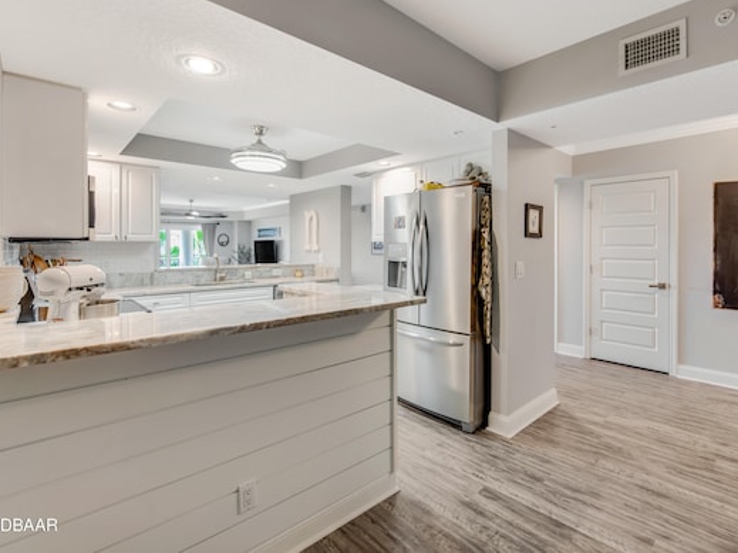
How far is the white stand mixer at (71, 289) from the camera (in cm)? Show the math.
Opposite edges: (35, 284), (106, 284)
Actual size ≈ 27.1 cm
Apparent size = 106 - 35 = 71 px
Focal length ≈ 380 px
Distance = focal length * actual size / apparent size = 380 * 27.1 / 71 = 145.0 cm
